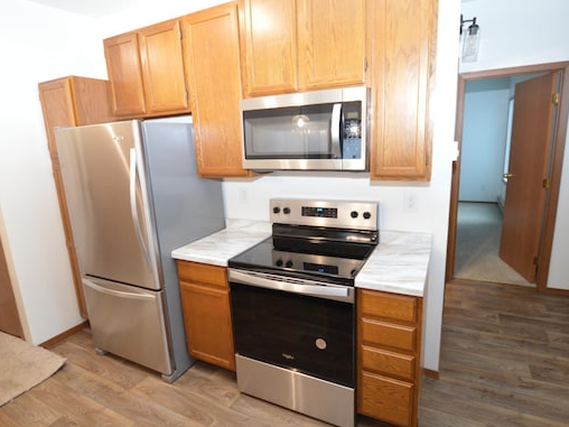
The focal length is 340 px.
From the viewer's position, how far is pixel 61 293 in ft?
9.36

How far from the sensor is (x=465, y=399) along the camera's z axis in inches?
81.5

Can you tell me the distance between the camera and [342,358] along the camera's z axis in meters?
1.75

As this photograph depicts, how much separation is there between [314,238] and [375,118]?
0.84 m

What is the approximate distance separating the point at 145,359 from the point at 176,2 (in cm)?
262

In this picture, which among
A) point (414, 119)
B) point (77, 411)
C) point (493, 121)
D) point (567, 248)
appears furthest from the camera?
point (493, 121)

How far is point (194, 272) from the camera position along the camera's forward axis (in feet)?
6.99

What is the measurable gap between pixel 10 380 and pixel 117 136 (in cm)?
193

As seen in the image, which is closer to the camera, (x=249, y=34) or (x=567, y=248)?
(x=249, y=34)

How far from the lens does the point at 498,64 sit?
3133 mm

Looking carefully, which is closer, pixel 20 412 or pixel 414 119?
pixel 414 119

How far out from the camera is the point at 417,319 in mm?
1567

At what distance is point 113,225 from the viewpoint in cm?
216

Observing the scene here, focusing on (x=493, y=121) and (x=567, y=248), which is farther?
(x=493, y=121)

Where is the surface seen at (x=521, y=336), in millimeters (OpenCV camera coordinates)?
(1830, 954, 2683)

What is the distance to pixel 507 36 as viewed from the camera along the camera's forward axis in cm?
306

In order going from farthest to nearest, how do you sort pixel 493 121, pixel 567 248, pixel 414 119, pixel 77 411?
pixel 493 121, pixel 567 248, pixel 77 411, pixel 414 119

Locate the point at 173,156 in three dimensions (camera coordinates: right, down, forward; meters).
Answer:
(-0.72, -0.37, 2.16)

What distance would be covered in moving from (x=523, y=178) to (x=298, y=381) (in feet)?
10.7

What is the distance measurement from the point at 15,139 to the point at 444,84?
2.97 metres

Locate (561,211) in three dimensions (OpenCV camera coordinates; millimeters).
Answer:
(2565, -21, 3226)

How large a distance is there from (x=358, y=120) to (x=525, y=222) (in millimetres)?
2933

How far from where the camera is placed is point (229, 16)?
1.99m
